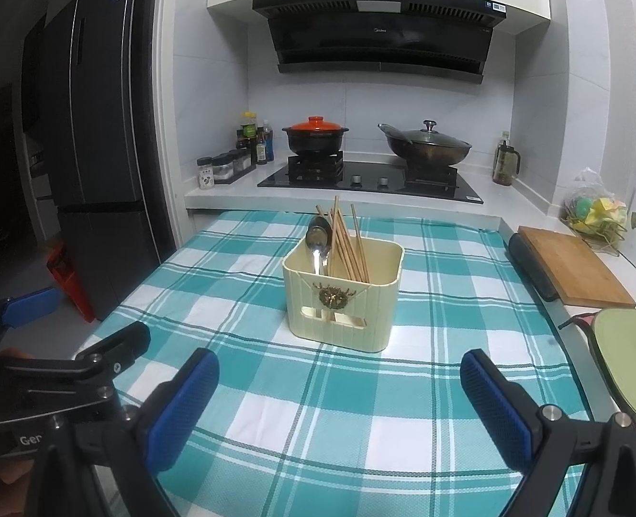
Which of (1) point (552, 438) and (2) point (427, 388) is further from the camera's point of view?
(2) point (427, 388)

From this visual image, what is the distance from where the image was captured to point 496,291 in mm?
523

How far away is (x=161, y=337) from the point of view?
44.3cm

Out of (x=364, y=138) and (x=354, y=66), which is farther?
(x=364, y=138)

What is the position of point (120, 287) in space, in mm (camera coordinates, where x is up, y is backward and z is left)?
(-136, -1205, 972)

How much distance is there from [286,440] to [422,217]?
0.686m

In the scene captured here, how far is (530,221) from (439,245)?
1.073ft

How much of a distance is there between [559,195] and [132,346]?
1091mm

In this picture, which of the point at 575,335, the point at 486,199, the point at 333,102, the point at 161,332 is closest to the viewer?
the point at 575,335

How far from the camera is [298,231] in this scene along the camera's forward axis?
77.9cm

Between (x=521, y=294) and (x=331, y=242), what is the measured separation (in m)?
0.421

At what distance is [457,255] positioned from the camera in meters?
0.655

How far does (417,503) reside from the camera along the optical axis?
0.705 ft

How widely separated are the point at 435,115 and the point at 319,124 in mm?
547

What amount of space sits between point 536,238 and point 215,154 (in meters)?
1.138

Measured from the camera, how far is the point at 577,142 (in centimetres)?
60.8

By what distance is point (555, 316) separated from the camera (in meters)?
0.398

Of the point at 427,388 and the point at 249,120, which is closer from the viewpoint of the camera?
the point at 427,388

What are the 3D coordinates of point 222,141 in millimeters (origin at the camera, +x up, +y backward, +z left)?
(489, -1129, 407)

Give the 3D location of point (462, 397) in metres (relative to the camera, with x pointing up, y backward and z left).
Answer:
(-0.187, -0.330, -0.191)

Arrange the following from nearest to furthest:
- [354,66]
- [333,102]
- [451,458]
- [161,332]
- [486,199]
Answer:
[451,458]
[161,332]
[486,199]
[354,66]
[333,102]

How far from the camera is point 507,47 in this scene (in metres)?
0.861

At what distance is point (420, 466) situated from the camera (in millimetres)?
254
